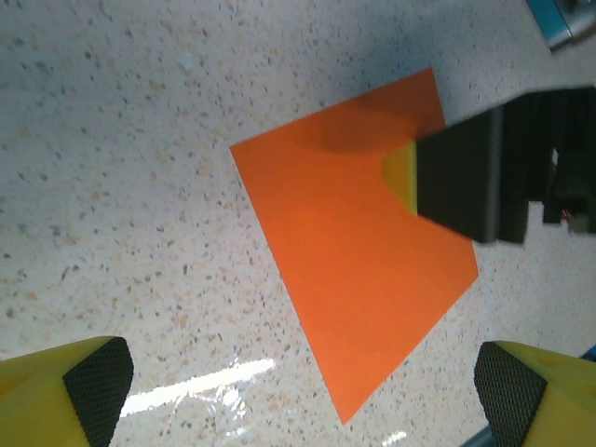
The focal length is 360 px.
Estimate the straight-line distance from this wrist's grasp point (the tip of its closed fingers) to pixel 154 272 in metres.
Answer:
0.096

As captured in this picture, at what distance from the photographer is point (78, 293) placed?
145 mm

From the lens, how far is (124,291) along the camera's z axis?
6.09 inches

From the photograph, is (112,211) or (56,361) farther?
(112,211)

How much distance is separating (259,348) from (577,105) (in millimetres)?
183

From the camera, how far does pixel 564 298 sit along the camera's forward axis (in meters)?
0.473

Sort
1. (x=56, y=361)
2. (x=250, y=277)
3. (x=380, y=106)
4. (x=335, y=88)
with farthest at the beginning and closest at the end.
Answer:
1. (x=380, y=106)
2. (x=335, y=88)
3. (x=250, y=277)
4. (x=56, y=361)

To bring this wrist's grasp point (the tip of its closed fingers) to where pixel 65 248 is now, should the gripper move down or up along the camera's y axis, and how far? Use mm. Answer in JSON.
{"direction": "up", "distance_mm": 24}

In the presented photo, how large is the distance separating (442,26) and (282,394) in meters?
0.296

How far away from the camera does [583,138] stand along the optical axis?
143 millimetres

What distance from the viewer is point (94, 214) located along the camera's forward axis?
0.483 feet

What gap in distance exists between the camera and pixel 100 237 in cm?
14.9

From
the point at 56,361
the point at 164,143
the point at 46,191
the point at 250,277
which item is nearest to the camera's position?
the point at 56,361

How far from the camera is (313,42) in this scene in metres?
0.211

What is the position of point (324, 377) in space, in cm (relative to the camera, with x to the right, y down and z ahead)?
(1.7, 9.6, 22.5)

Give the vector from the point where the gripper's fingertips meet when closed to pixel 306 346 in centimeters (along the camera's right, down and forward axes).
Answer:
(0.4, 4.0, 12.3)

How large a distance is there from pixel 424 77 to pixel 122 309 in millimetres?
257

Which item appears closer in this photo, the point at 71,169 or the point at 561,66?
the point at 71,169

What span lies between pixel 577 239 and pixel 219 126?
53.5 centimetres

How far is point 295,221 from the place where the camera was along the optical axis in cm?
20.7

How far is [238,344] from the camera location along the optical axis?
0.188 m

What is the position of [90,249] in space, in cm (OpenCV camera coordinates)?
(-8.4, 1.1, 14.7)

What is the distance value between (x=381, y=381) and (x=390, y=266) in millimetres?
82

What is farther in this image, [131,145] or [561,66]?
[561,66]

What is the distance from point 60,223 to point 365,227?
0.170 meters

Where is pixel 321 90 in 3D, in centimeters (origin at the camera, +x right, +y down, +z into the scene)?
(1.4, -7.9, 21.6)

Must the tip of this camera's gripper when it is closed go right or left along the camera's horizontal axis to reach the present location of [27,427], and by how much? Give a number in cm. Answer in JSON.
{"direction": "left", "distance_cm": 4.7}
